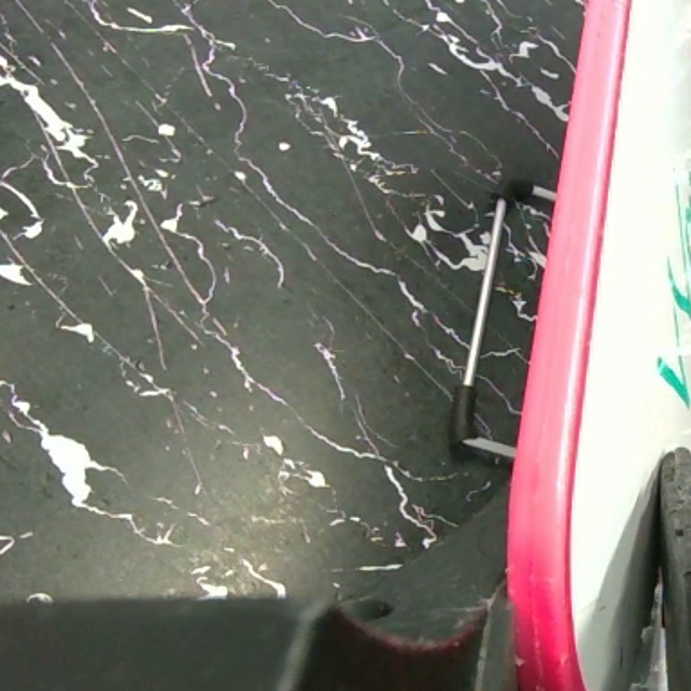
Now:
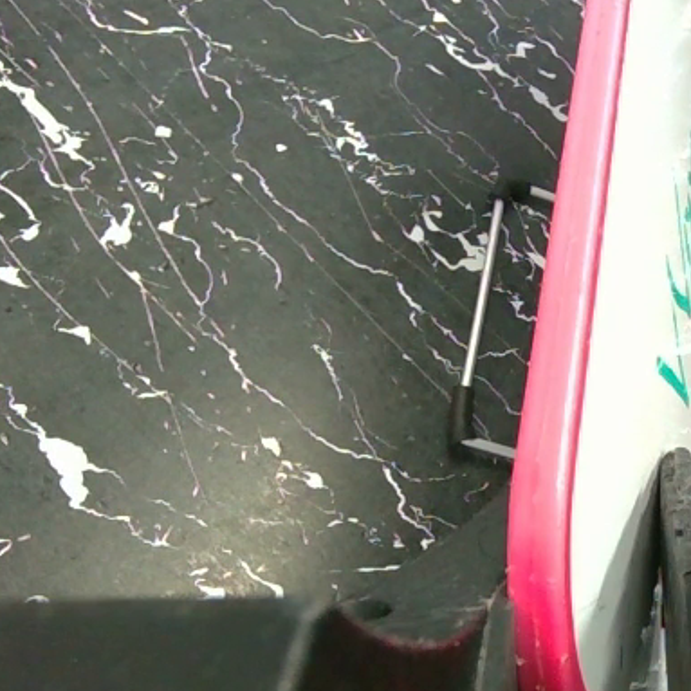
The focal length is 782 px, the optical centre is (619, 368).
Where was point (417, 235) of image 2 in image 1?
[420, 234]
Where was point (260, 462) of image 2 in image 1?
[262, 461]
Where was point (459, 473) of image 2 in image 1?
[461, 472]
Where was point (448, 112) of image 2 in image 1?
[450, 112]
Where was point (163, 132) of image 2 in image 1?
[166, 130]
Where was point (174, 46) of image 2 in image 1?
[177, 44]
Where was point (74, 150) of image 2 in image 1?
[78, 148]
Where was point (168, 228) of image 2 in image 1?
[171, 226]
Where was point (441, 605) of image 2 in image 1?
on the gripper
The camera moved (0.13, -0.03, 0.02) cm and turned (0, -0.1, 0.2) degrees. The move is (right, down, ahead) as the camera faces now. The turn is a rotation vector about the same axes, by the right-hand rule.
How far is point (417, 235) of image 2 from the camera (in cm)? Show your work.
In image 1: (420, 234)
Lens distortion: small
Without the rotation = (420, 234) rotated by (0, 0.1, -0.2) degrees = (421, 235)
Shift in x = 421 - 417 = 4 px, too small to triangulate
Estimated depth ≈ 37.4 cm
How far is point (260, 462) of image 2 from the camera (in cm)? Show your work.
In image 1: (262, 461)
Lens distortion: small
Without the rotation = (262, 461) rotated by (0, 0.1, -0.2) degrees = (264, 462)
Shift in x = 264 - 260 = 4 px, too small to triangulate
Estimated depth ≈ 30.4 cm
